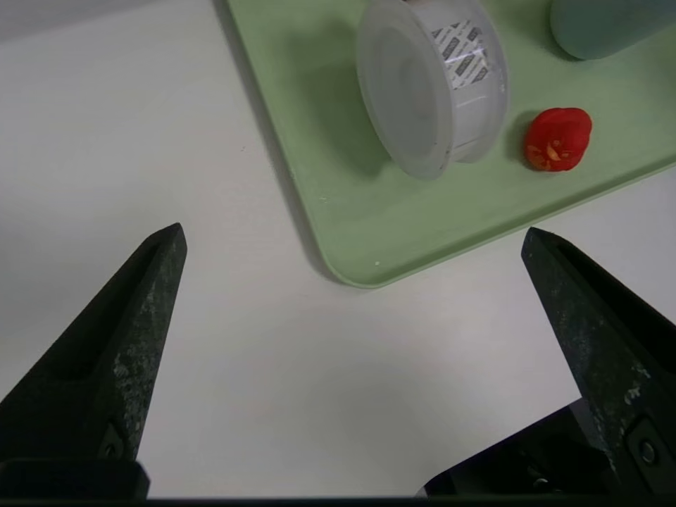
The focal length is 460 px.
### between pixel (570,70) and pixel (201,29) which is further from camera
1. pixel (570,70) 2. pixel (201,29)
1. pixel (570,70)

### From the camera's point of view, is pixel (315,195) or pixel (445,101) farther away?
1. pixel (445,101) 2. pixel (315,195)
2. pixel (315,195)

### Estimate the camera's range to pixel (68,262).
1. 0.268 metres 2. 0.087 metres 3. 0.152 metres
1. 0.268 metres

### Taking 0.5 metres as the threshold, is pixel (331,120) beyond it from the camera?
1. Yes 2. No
2. No

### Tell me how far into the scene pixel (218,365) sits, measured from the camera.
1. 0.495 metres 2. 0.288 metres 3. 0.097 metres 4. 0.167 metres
2. 0.288 metres

